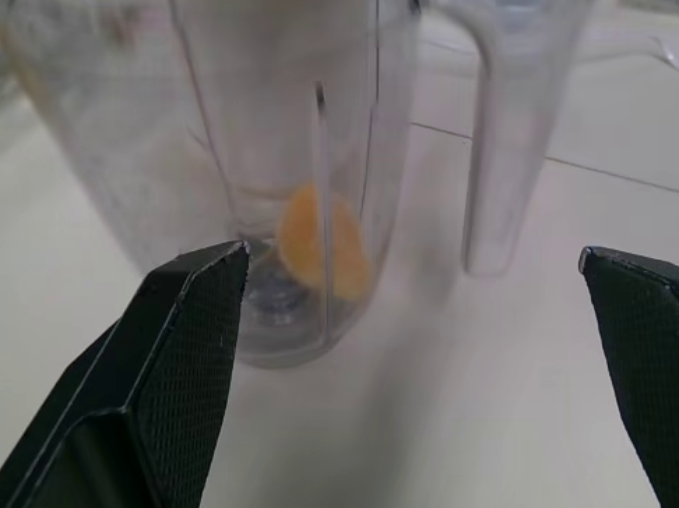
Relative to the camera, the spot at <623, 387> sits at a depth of 8.6 centimetres.
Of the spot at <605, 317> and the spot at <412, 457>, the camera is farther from the spot at <412, 457>.
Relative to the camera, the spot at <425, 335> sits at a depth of 25.4 centimetres.
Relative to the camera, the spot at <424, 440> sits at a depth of 22.1 centimetres.
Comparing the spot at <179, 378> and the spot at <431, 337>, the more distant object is the spot at <431, 337>.
